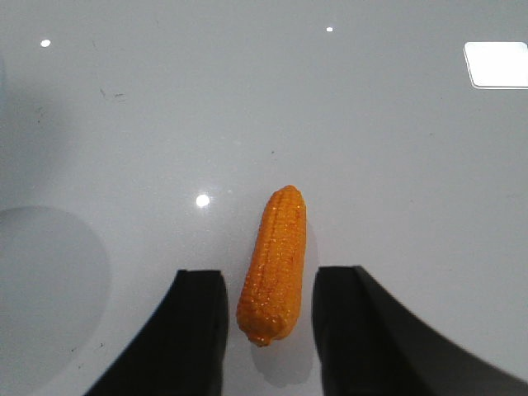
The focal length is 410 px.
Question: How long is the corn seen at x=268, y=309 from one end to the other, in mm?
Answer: Around 130 mm

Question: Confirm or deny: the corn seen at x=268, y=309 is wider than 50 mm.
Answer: No

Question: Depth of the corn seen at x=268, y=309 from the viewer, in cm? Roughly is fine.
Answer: Around 28 cm

